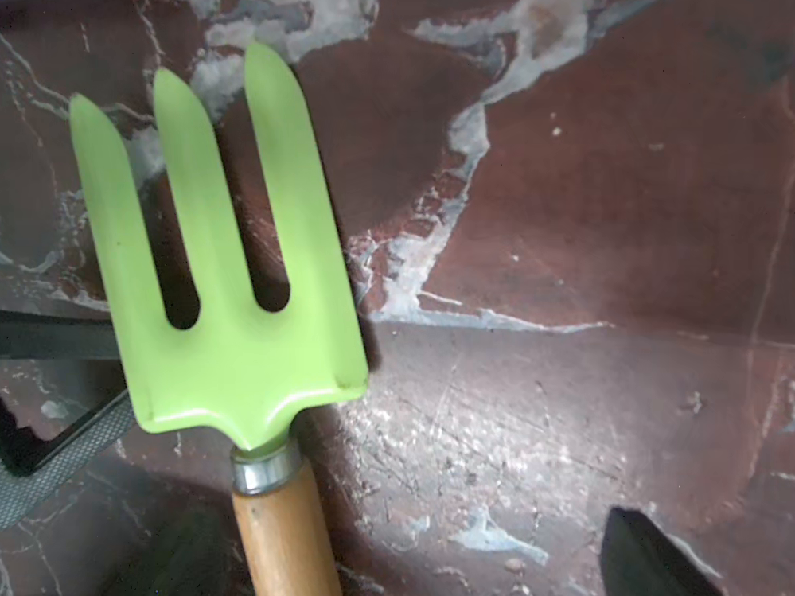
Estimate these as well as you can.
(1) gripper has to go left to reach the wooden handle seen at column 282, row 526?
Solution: Yes.
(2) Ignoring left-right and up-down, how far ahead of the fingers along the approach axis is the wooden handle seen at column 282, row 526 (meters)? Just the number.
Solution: 0.034
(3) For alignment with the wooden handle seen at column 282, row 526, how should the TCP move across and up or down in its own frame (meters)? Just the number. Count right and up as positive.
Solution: -0.035, -0.043
